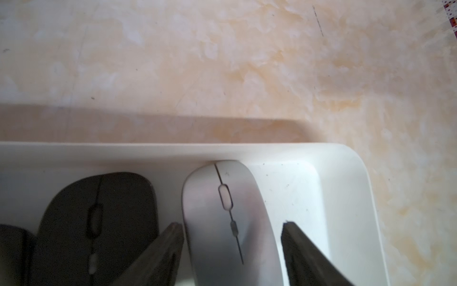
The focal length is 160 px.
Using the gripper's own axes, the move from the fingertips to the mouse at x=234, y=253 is 2 millimetres right, 17 millimetres down and 2 millimetres back.
